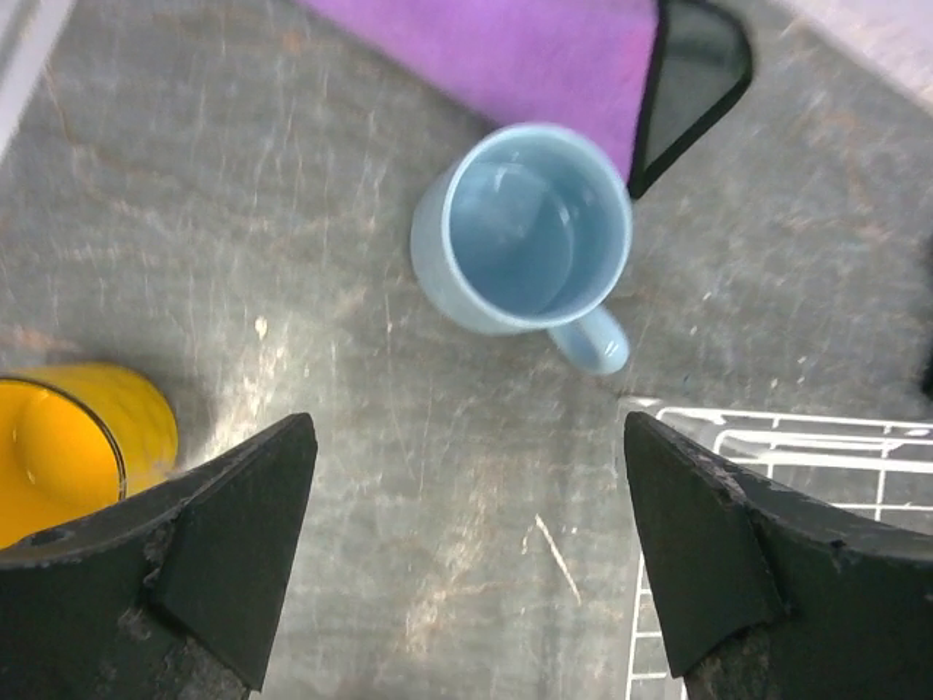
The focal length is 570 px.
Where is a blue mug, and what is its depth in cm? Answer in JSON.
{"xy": [522, 229], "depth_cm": 33.9}
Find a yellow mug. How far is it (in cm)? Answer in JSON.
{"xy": [53, 473], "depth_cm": 29.2}
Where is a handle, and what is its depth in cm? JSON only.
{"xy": [594, 343], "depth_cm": 28.0}
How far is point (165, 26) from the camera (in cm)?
29.6
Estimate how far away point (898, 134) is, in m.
0.392
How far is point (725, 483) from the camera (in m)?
0.094
